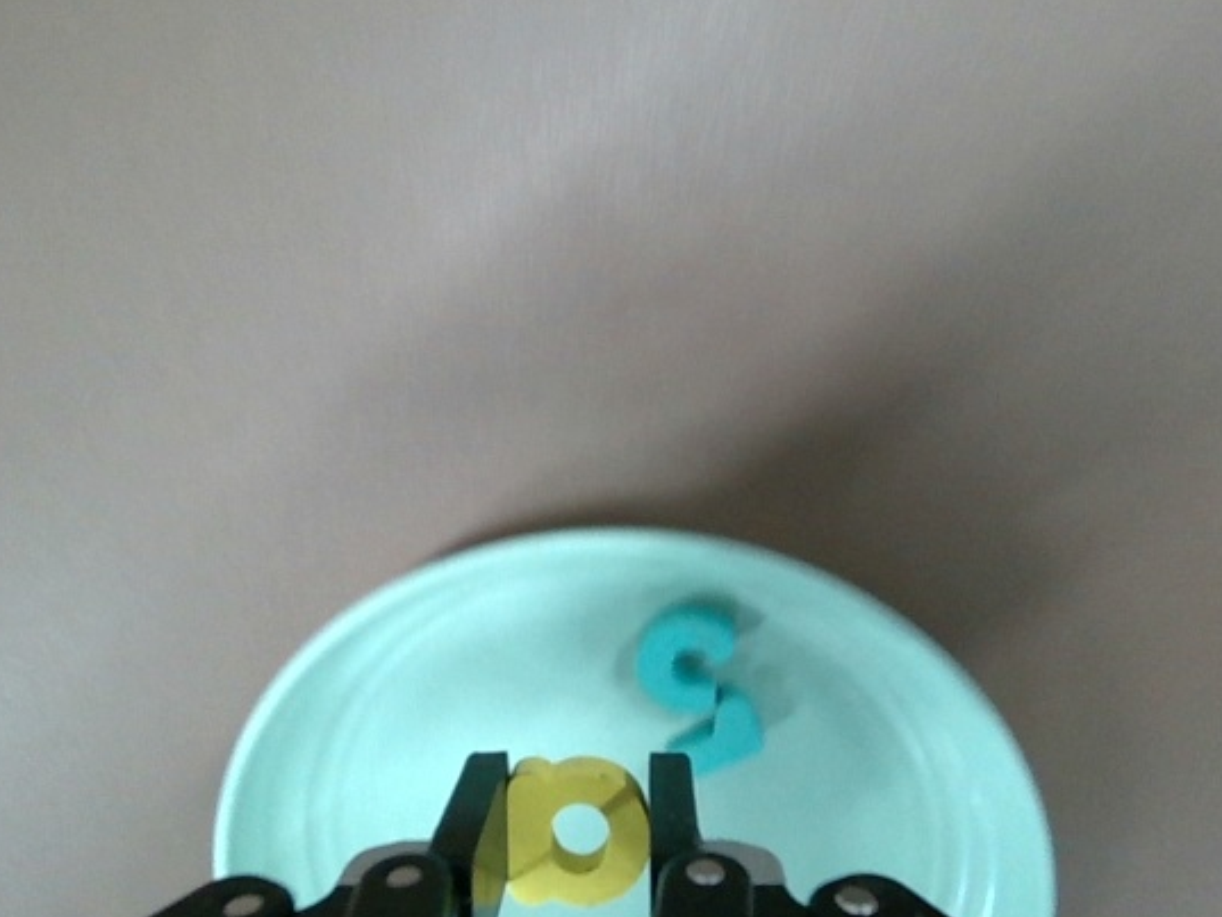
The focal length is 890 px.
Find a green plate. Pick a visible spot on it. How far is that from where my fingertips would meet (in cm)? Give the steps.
Where the fingertips would meet: pixel (575, 803), depth ≈ 16.4 cm
Green plate: pixel (888, 772), depth ≈ 20.9 cm
Forward = object depth - fingertip depth = 20.9 - 16.4 = 4.5 cm
Right of the fingertips ≈ 7.2 cm
Down from the fingertips ≈ 1.0 cm
Straight-line distance = √(forward² + right² + down²) = √(4.5² + 7.2² + 1.0²) = 8.5 cm
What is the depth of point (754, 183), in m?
0.185
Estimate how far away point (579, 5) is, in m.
0.177
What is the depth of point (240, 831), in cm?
21.0
